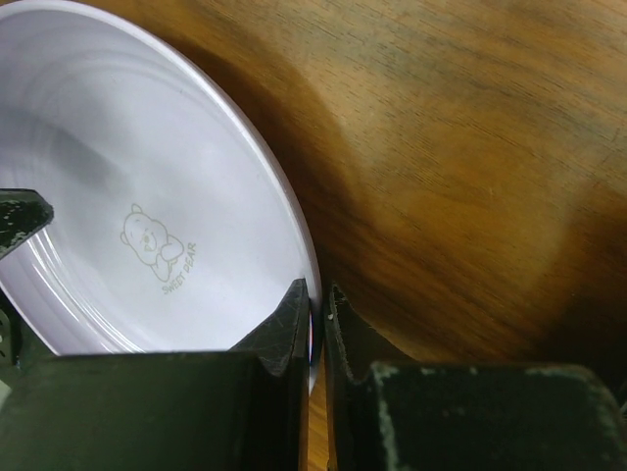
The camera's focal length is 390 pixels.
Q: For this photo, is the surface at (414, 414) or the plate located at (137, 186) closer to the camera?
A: surface at (414, 414)
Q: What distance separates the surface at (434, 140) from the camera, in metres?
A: 0.118
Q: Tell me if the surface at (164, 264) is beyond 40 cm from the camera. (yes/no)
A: no
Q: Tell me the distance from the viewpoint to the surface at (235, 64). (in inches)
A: 5.2
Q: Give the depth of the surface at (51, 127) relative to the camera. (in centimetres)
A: 17.3
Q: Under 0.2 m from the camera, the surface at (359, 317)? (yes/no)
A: yes
